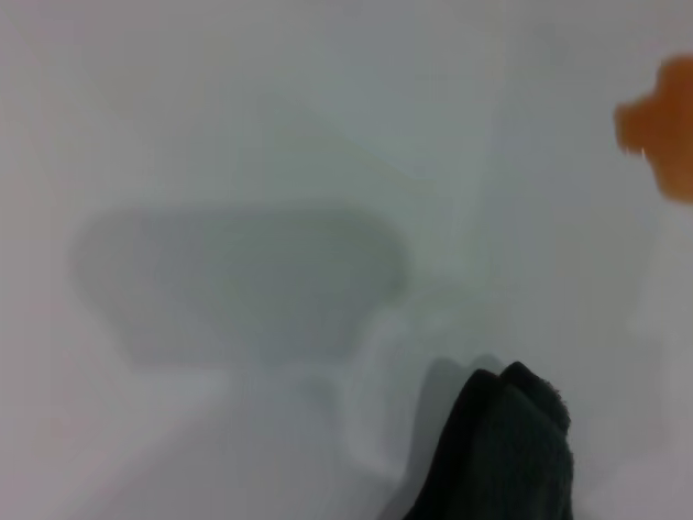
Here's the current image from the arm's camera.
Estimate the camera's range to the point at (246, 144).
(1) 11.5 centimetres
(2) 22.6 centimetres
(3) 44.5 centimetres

2

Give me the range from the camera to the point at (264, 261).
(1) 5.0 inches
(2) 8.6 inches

2

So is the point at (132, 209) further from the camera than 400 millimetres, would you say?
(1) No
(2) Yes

1

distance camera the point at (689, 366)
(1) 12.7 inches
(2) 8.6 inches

2

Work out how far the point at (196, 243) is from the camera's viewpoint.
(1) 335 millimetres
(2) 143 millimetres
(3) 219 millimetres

3

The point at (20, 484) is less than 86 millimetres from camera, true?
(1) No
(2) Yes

1

